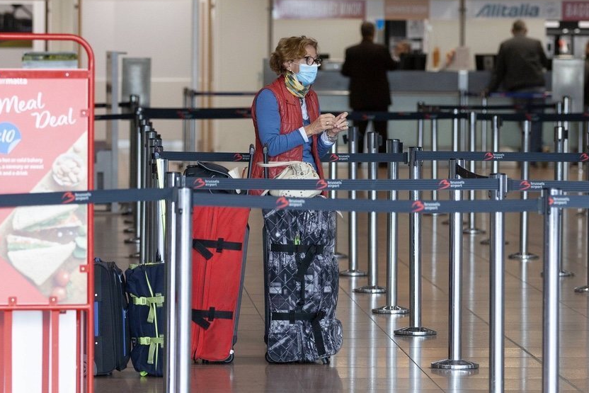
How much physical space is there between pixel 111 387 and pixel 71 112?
2.16m

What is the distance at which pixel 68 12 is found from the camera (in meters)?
37.5

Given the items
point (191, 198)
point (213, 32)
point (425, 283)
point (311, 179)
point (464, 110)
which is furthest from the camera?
point (213, 32)

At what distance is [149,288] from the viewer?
400 inches

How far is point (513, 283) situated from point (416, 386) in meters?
5.40

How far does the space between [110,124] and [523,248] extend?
6.19 m

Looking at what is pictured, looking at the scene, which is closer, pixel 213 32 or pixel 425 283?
pixel 425 283

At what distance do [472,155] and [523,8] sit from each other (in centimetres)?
2410

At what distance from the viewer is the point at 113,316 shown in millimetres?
10018

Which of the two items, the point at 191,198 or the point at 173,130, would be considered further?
the point at 173,130

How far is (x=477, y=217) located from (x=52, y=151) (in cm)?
1422

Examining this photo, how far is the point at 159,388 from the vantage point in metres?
9.77

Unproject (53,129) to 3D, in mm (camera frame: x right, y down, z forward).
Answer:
(-751, -210, 7844)

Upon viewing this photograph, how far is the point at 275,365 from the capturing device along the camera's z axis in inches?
420

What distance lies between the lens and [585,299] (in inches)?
558

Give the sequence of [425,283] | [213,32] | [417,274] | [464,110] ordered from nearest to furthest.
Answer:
[417,274]
[425,283]
[464,110]
[213,32]

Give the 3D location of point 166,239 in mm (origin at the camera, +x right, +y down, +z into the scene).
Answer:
(-479, 162, 9435)

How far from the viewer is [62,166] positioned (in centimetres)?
788

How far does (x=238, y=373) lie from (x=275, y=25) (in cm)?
2756

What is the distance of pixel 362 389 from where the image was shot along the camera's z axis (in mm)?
9786

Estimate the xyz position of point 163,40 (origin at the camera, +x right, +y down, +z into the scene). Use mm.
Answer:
(-1997, -2369, 38237)

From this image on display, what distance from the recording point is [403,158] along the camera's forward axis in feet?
44.2

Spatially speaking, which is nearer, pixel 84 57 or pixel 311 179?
pixel 311 179
